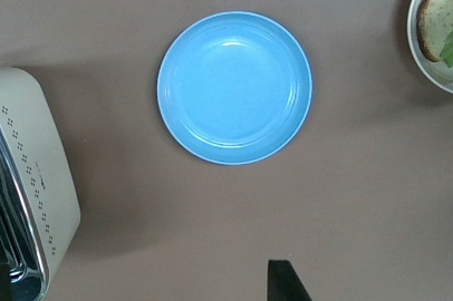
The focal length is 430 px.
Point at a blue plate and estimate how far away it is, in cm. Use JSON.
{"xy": [234, 85], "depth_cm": 56.7}
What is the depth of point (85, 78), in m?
0.575
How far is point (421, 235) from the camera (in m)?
0.611
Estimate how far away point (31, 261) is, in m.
0.429
